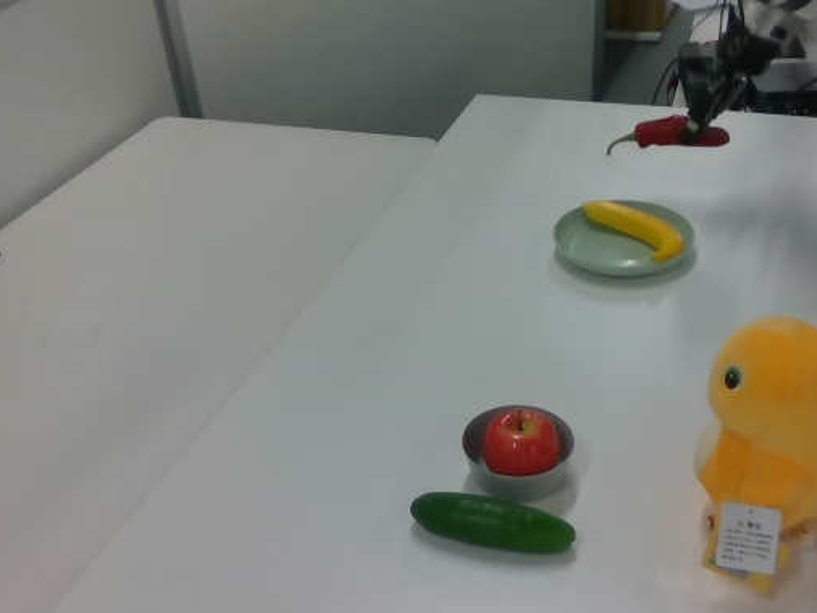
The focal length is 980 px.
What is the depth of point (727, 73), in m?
1.341
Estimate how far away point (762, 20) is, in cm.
128.6
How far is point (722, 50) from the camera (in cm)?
134.1
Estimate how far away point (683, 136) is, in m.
1.414
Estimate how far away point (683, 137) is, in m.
1.415
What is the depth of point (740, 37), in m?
1.316
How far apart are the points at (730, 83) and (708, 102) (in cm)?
4.3
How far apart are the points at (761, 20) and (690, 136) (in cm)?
18.4
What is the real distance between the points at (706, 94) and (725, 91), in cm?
3.9
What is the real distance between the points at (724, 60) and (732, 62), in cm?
1.2
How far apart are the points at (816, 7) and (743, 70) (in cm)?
15.8
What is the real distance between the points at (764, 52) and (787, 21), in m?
0.048
